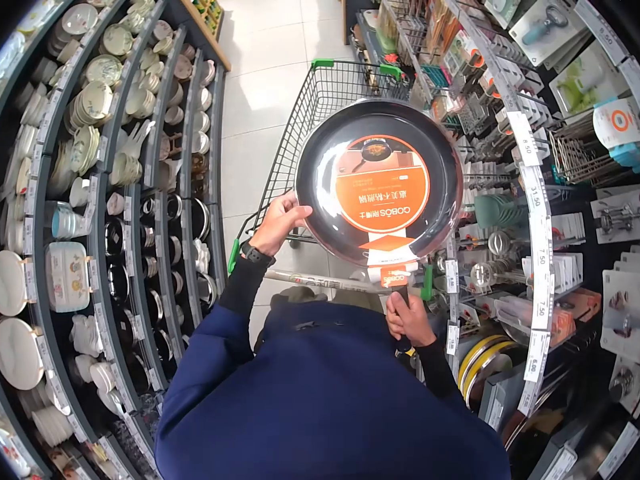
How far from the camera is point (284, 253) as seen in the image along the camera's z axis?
1.57m

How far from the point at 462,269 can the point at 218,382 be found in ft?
3.15

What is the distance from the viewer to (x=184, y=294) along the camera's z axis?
1.18m

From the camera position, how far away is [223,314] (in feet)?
1.30

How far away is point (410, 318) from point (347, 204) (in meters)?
0.23

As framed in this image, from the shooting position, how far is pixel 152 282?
3.084 ft

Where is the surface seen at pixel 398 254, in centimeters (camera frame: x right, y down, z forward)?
(14.2, 2.6, 43.2)

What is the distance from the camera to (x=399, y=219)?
435 millimetres

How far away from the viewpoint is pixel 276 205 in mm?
429

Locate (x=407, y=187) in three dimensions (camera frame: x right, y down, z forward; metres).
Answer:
(0.158, -0.095, 0.419)

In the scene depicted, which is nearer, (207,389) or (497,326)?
(207,389)

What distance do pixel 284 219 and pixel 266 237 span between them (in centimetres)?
4.5

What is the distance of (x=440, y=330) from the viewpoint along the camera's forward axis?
0.89 m

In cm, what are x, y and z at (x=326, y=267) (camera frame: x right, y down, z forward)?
(4.3, 17.6, 159.0)

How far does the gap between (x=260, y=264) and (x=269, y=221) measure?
0.08 m

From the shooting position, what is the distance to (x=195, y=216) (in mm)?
1420

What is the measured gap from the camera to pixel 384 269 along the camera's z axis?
1.354ft

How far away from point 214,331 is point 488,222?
2.496 ft

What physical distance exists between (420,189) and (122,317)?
3.863 ft
